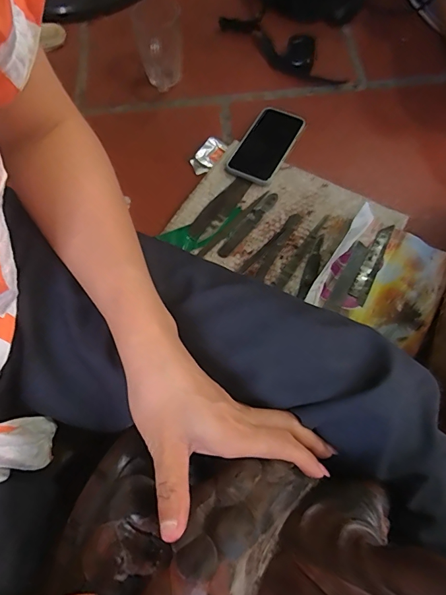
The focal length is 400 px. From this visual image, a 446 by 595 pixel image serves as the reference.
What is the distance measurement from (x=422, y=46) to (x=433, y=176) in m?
0.285

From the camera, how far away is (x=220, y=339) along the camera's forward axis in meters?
0.291

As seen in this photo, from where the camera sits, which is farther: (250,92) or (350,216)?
(250,92)

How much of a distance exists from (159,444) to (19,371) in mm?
133

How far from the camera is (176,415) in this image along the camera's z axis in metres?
0.254

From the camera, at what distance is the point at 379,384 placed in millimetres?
274

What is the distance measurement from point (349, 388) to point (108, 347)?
0.174 metres

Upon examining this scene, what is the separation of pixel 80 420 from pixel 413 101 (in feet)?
2.346

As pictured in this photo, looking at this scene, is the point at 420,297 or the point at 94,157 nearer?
the point at 94,157

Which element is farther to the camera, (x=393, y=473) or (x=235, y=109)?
(x=235, y=109)

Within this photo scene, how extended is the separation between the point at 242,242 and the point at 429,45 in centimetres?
51.7

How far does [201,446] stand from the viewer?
260 millimetres

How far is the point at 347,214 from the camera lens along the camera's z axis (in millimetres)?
604

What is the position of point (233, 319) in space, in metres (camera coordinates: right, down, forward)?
(0.008, 0.016, 0.298)

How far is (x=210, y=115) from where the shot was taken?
714mm

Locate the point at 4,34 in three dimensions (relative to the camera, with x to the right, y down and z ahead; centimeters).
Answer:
(-11.7, -14.1, 21.6)

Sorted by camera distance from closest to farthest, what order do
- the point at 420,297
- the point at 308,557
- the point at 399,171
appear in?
the point at 308,557, the point at 420,297, the point at 399,171

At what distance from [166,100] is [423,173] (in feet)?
1.509

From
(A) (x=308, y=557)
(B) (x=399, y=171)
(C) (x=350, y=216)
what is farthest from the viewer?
(B) (x=399, y=171)

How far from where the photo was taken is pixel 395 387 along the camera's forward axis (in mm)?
282

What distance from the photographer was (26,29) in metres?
0.237

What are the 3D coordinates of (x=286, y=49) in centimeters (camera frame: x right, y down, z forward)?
(11.6, -45.2, 73.5)

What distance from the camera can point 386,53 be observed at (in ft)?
2.574
